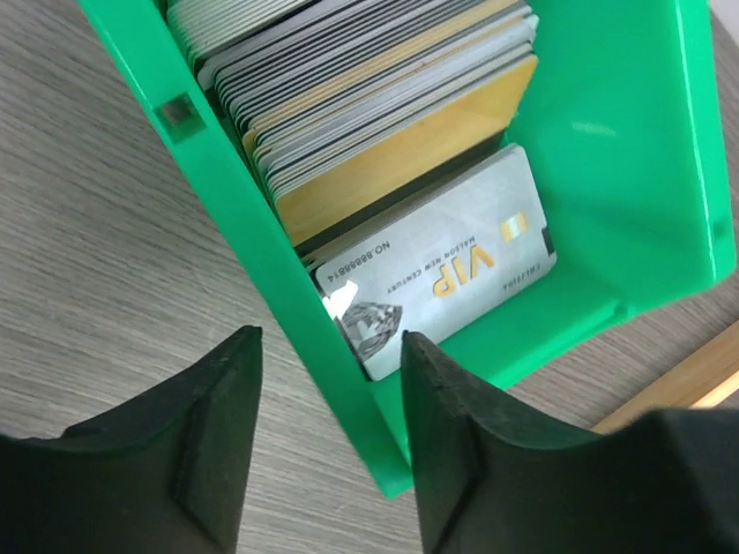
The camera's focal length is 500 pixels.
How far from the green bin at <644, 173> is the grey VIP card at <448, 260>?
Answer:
0.066 metres.
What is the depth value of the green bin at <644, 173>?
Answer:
0.148 metres.
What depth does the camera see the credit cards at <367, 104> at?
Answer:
0.131 metres.
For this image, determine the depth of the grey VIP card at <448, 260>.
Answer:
0.183 metres.
